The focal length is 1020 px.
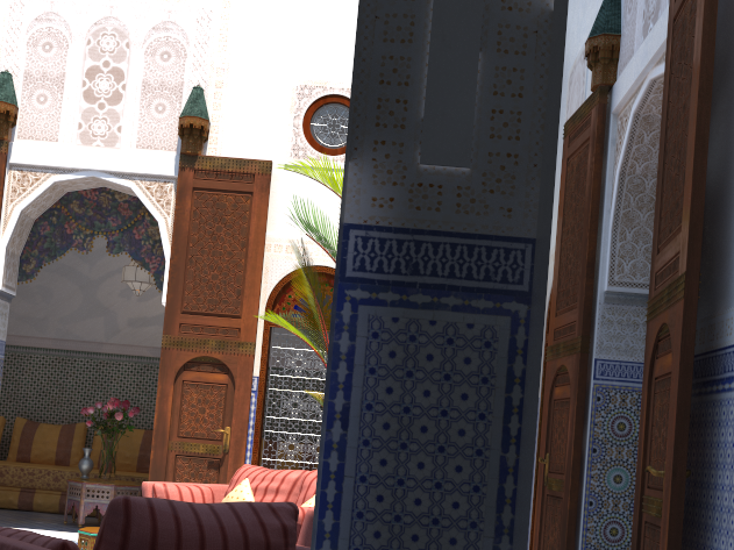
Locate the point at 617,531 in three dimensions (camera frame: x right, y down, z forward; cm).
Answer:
(109, 112, 436)

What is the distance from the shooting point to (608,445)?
4419mm

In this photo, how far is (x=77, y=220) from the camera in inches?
263

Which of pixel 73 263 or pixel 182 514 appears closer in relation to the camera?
pixel 182 514

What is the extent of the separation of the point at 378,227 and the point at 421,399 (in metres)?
0.29

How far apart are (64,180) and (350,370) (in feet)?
17.2

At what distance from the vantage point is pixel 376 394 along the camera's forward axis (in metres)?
1.62

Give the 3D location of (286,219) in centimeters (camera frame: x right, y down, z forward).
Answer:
(-50, -34, 641)

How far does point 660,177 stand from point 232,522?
189cm

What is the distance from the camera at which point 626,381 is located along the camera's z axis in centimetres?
447

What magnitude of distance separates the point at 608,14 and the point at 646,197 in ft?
2.85

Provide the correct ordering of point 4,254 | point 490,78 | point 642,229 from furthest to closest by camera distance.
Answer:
point 4,254 → point 642,229 → point 490,78

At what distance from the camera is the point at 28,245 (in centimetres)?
667

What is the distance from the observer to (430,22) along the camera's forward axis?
173cm

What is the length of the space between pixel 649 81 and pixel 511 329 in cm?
278

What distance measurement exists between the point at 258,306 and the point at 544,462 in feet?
7.17

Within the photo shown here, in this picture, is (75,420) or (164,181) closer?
(164,181)

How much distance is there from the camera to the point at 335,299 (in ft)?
5.24

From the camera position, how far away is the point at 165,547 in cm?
225

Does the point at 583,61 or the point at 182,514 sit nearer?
the point at 182,514

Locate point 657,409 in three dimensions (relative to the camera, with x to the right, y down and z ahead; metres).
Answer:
(0.90, 0.42, 3.15)

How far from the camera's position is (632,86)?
170 inches

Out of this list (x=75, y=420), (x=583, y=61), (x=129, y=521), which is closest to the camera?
(x=129, y=521)
